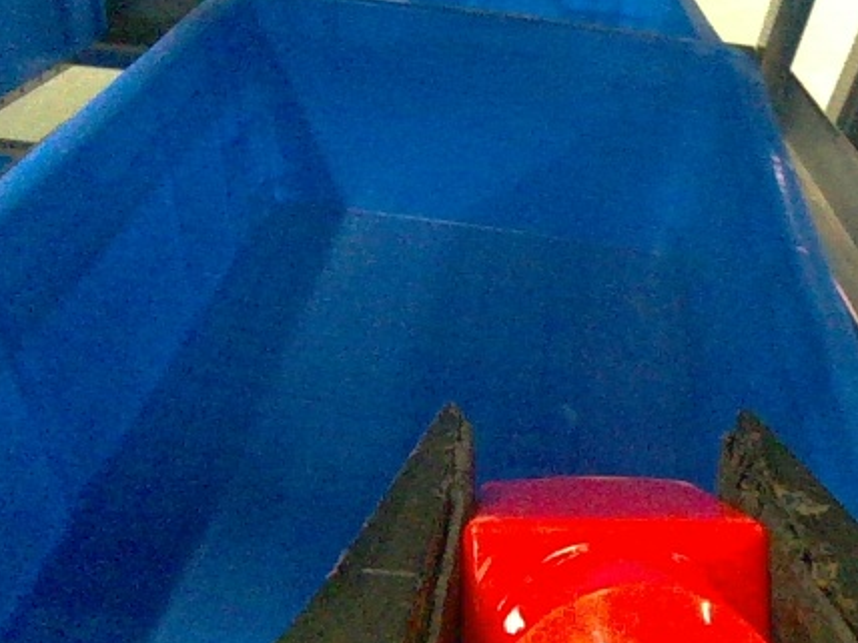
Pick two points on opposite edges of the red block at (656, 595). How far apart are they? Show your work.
True size ≈ 3.0 cm
Endpoints: (464, 595), (768, 595)
Size in pixels = 768 − 464 = 304 px
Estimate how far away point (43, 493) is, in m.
0.332
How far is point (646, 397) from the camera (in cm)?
48.6
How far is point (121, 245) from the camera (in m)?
0.380
